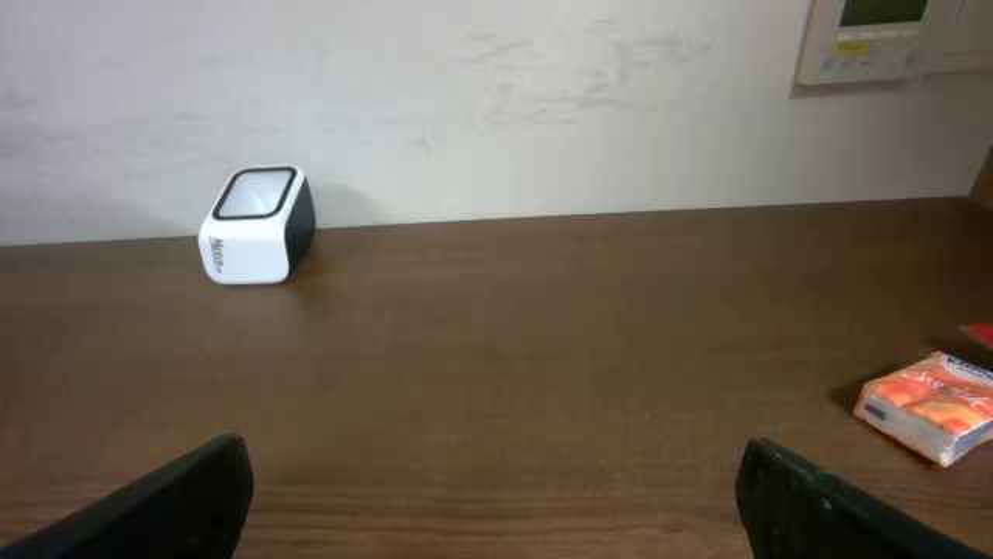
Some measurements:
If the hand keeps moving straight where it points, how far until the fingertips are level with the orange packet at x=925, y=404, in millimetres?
165 millimetres in the pointing direction.

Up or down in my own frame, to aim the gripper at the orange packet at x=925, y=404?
It's down in the gripper's frame.

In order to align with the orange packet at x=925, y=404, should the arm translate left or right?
Right, that's it.

